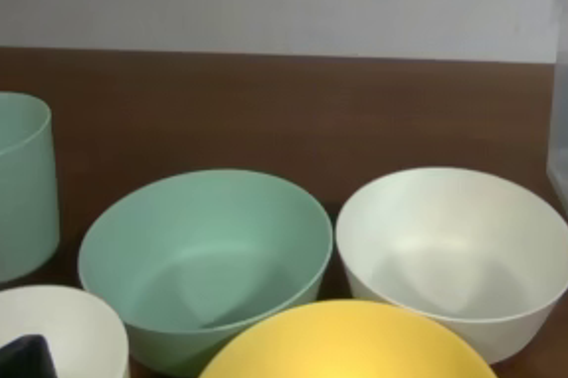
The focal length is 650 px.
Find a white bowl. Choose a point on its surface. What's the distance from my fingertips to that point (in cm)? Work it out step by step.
Where the fingertips would meet: at (367, 368), depth ≈ 9.5 cm
White bowl: at (458, 248), depth ≈ 37.9 cm
Forward = object depth − fingertip depth = 37.9 − 9.5 = 28.4 cm
Right of the fingertips ≈ 5.0 cm
Down from the fingertips ≈ 3.0 cm
Total distance = √(forward² + right² + down²) = √(28.4² + 5.0² + 3.0²) = 29.0 cm
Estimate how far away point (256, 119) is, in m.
0.52
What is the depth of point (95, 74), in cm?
57.7
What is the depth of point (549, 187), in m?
0.45
